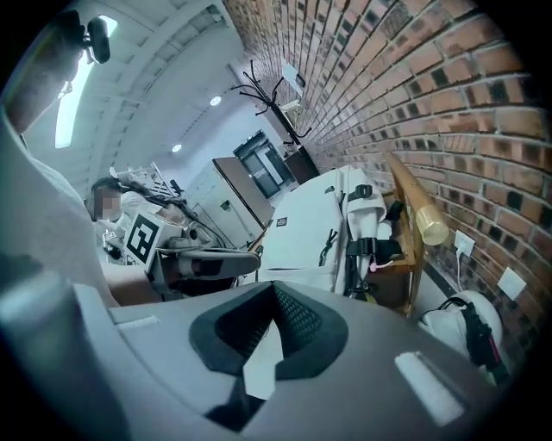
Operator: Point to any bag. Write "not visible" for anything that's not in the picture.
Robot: <307, 220>
